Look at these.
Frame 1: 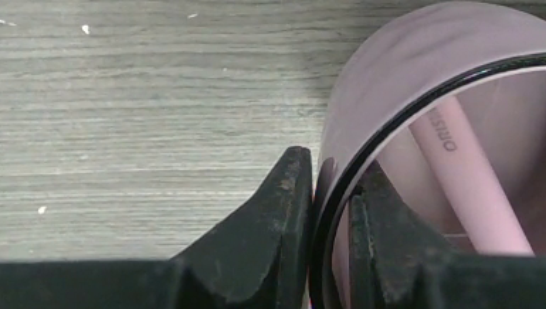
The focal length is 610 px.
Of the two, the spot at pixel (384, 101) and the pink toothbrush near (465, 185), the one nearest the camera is the spot at pixel (384, 101).
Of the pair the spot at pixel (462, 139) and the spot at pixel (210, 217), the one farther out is the spot at pixel (210, 217).
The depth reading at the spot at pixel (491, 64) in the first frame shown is 0.104 metres.
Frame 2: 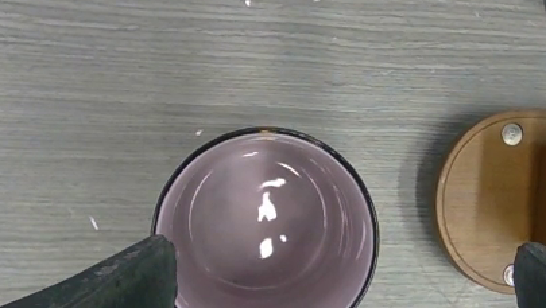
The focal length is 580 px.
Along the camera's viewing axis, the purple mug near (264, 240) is 0.292 metres out.
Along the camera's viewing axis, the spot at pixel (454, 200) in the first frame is 0.153 metres out.
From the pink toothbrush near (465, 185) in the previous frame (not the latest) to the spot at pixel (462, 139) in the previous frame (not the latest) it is 0.012 metres.
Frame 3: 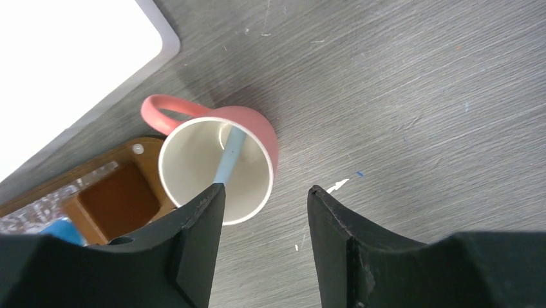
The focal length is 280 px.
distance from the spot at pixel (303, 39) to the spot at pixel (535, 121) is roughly 0.226 metres
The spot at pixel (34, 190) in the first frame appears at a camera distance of 0.240 metres.
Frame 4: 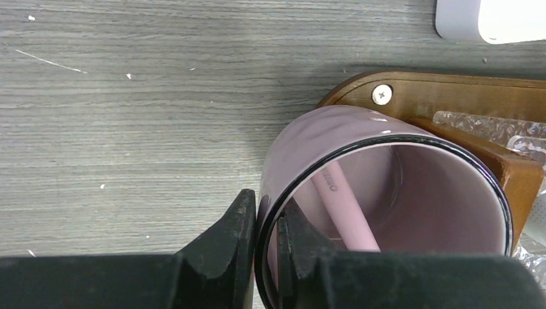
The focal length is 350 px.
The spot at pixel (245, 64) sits 0.209 metres from the camera.
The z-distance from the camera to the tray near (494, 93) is 0.213 metres.
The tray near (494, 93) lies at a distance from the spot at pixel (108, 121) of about 0.234 metres.
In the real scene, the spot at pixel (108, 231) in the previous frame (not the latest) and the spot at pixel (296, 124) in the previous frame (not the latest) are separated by 0.192 metres, point to point.
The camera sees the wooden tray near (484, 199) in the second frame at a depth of 0.296 metres.
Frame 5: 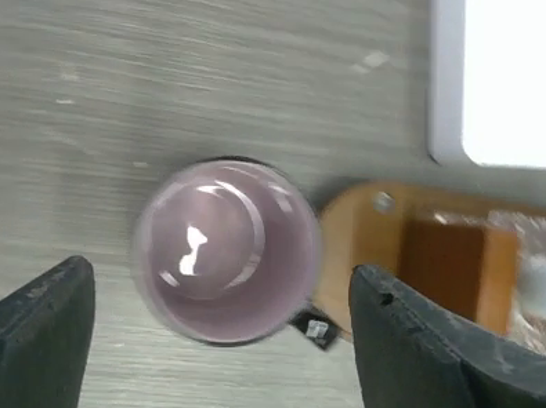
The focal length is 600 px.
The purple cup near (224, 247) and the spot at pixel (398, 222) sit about 0.105 metres from each other.
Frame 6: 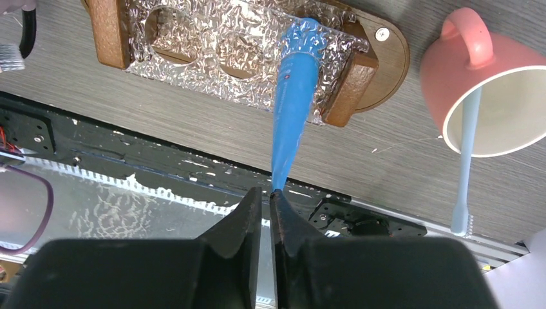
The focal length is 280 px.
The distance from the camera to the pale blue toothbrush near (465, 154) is 0.226 metres.
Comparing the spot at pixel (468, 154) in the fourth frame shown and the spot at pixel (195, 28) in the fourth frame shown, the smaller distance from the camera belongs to the spot at pixel (468, 154) in the fourth frame shown.
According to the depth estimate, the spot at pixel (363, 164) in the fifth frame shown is 0.387 metres from the camera.
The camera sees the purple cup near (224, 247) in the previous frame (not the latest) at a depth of 0.347 metres.
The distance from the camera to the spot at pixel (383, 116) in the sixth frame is 0.334 metres.
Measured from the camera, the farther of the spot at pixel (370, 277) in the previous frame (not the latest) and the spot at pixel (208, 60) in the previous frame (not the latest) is the spot at pixel (208, 60) in the previous frame (not the latest).
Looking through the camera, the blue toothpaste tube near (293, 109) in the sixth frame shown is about 0.178 metres away.
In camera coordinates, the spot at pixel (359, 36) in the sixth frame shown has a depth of 0.184 metres.
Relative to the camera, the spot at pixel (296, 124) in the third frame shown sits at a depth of 0.280 metres.
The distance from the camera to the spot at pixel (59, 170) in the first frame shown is 0.236 metres.
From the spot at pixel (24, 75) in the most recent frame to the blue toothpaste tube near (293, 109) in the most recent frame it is 0.352 metres.
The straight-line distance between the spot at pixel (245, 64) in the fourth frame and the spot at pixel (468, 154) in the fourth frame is 0.134 metres.
